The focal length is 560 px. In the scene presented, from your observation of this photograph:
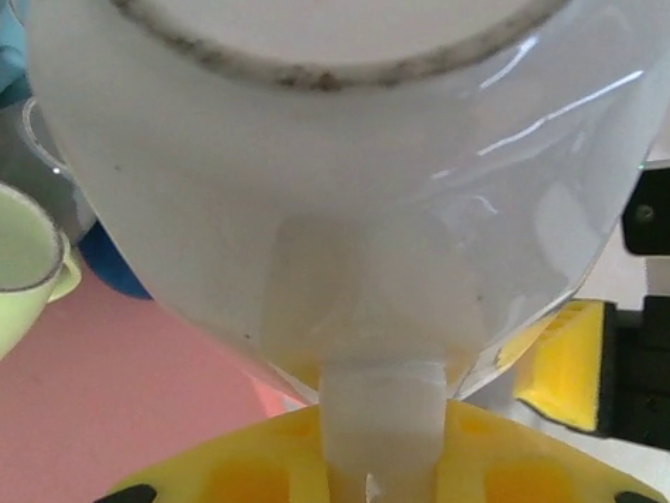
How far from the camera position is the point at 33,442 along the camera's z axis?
12.09 inches

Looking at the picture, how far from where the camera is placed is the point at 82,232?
322 mm

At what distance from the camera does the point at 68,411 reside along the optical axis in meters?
0.329

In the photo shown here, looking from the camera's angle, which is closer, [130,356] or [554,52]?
[554,52]

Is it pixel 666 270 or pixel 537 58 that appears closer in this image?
pixel 537 58

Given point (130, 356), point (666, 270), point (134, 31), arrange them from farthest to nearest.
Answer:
point (130, 356) > point (666, 270) > point (134, 31)

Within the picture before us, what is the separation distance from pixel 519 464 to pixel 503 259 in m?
0.026

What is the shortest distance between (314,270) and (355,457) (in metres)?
0.024

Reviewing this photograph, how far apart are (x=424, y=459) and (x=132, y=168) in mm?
49

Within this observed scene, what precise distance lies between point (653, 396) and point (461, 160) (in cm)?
22.7

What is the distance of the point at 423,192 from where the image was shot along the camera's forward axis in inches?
2.36

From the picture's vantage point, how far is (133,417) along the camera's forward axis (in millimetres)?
357

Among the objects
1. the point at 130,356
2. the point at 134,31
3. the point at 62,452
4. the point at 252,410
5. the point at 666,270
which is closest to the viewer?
the point at 134,31

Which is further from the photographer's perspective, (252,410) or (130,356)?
(252,410)

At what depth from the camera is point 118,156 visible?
0.209 ft

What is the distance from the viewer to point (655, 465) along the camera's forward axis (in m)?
0.648

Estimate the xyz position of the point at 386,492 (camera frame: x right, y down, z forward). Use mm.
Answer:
(6, 30, 68)

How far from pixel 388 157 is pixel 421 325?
2.3cm

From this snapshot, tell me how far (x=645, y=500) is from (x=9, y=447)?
0.322 meters

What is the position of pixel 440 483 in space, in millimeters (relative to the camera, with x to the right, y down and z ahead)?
(12, 28, 64)

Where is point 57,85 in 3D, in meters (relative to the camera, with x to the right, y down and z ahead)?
(-0.031, -0.019, 0.065)

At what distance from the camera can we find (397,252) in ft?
0.207

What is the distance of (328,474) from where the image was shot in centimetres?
6.8
